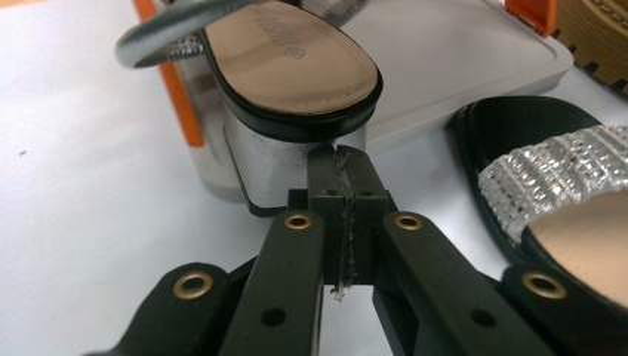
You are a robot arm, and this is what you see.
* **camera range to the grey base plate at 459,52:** 7.9 inches
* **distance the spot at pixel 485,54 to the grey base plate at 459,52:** 0.6 inches
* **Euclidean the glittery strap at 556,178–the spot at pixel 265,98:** 4.3 inches
